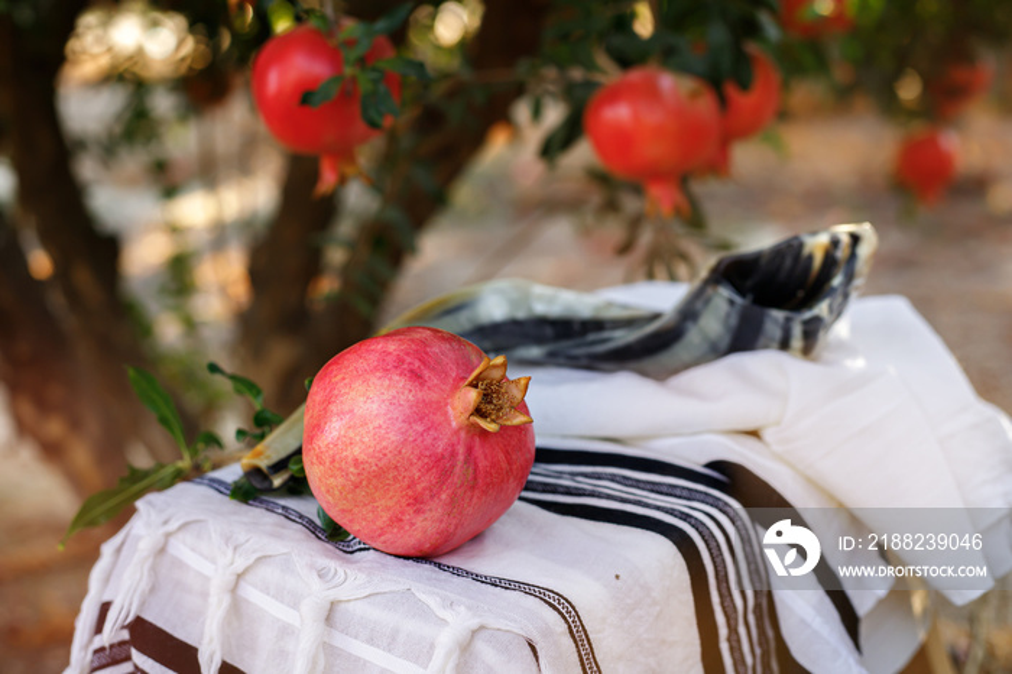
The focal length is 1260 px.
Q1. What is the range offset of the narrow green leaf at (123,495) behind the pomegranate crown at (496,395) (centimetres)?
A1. 8.2

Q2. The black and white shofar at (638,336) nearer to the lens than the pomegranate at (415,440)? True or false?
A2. false

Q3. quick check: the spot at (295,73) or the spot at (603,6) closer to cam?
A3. spot at (295,73)

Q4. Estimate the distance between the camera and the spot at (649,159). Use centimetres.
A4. 67.8

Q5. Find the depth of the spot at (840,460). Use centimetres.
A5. 58.3

